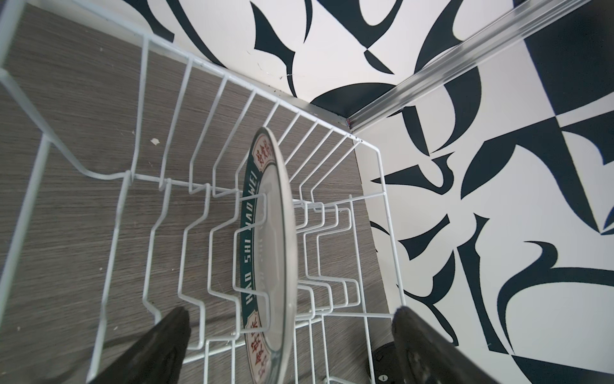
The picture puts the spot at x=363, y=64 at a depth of 39.5 centimeters.
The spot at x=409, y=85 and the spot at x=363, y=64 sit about 13.2 centimeters from each other.
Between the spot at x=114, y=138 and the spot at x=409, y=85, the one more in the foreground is the spot at x=114, y=138.
